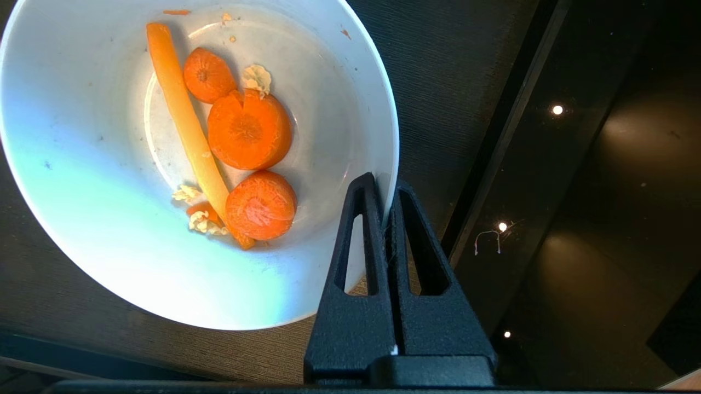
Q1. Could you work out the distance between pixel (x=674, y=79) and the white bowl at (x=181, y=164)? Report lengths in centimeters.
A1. 20.7

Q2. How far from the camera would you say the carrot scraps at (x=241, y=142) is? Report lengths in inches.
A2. 5.6

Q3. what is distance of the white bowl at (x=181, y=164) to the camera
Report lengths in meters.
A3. 0.154

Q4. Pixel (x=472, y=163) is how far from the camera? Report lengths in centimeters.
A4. 15.4

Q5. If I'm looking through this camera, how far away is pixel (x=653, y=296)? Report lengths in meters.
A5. 0.172

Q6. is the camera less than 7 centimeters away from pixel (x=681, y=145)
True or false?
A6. False.

